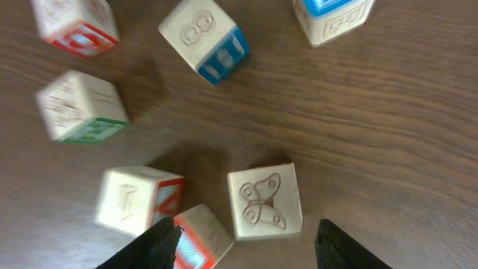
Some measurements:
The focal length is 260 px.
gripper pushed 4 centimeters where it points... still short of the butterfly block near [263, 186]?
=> Nope
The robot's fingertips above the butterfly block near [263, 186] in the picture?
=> Nope
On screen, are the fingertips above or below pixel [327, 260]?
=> Above
